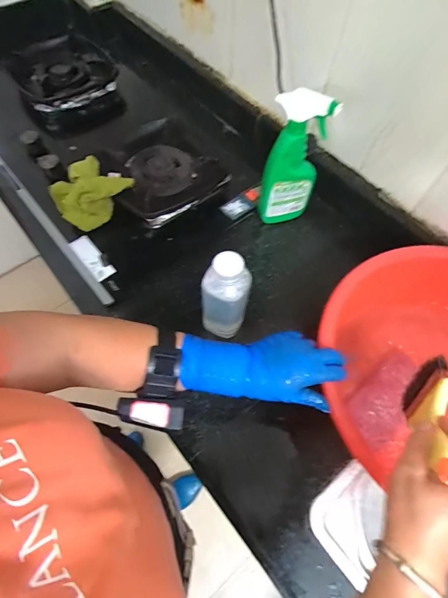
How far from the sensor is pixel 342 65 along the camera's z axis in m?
0.54

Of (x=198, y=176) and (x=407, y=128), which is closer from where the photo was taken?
(x=407, y=128)

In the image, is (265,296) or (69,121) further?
(69,121)

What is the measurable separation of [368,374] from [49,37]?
110.3 cm

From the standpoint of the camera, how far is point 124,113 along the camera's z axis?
871mm

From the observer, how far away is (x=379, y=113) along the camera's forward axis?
538mm

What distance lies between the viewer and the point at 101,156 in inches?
27.17

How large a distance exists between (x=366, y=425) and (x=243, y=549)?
91.9 centimetres

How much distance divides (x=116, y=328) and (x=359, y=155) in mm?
526

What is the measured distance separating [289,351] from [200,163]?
0.47 meters

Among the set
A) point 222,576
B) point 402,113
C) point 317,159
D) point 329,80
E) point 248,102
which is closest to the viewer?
point 402,113

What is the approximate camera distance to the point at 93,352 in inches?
12.78

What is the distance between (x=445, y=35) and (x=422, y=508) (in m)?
0.54

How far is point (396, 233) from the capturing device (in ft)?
1.97

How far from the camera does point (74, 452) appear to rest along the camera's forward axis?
23.0 centimetres

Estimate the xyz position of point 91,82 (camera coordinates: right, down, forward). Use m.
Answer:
(-0.316, -0.517, 0.787)

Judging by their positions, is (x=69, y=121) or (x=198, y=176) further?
(x=69, y=121)

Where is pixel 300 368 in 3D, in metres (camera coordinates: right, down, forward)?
(0.089, 0.081, 0.384)

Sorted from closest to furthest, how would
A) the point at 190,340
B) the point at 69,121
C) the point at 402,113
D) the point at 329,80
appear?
the point at 190,340, the point at 402,113, the point at 329,80, the point at 69,121

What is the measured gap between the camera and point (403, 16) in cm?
44.3

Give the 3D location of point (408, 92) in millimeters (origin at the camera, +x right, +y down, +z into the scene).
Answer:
(274, -306, 489)

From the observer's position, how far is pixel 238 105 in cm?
76.1

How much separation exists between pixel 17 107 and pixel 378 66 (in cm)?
84.2
